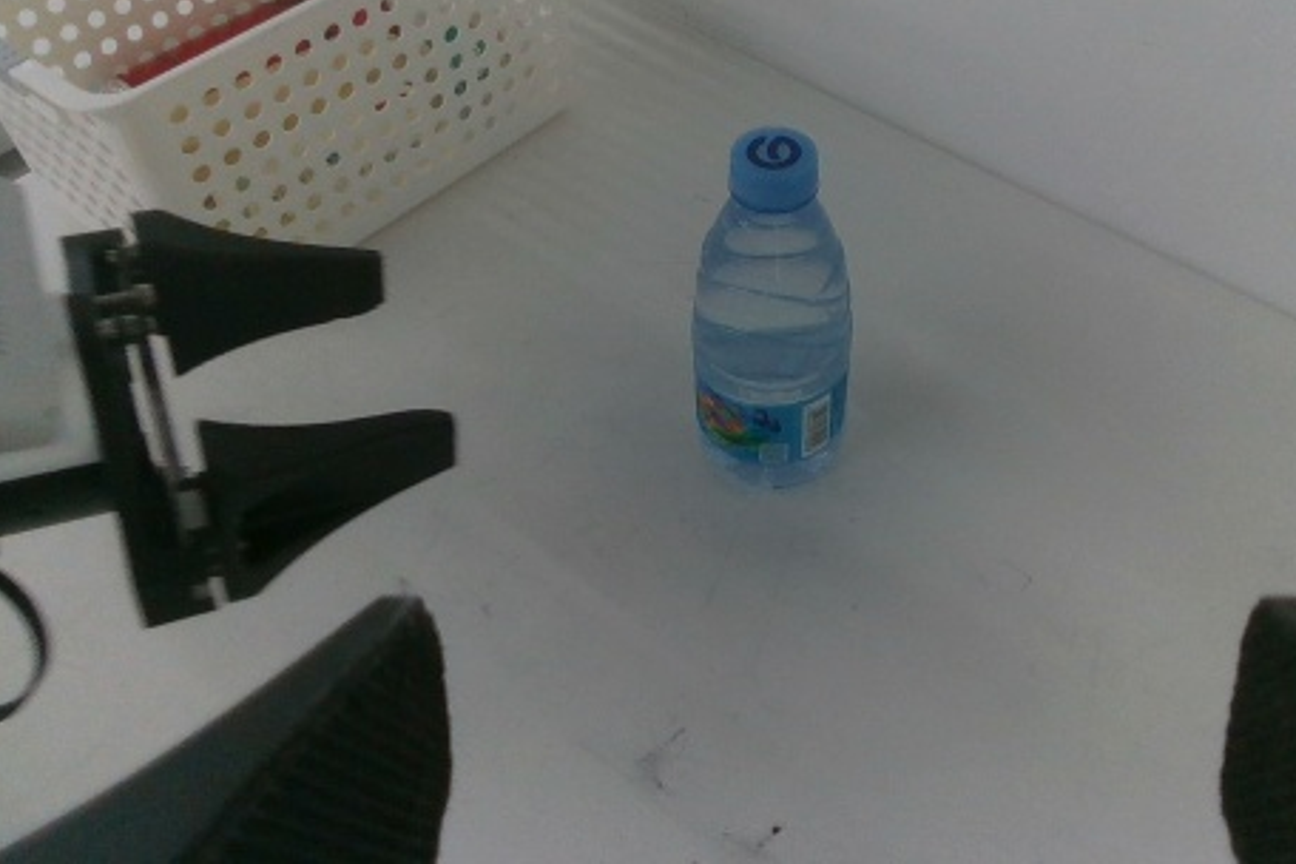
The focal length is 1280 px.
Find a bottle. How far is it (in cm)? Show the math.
Position in the image: (777, 325)
Opposite edges: (694, 305), (851, 305)
Size in pixels = 851 − 694 = 157 px
True size ≈ 6.0 cm
Distance from the camera = focal length × true size ÷ size in pixels = 1280 × 6.0 ÷ 157 = 48.9 cm
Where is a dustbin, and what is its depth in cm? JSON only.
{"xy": [345, 41], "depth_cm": 57.1}
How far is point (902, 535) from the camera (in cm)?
56.0
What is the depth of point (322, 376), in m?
0.609
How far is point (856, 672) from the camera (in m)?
0.514
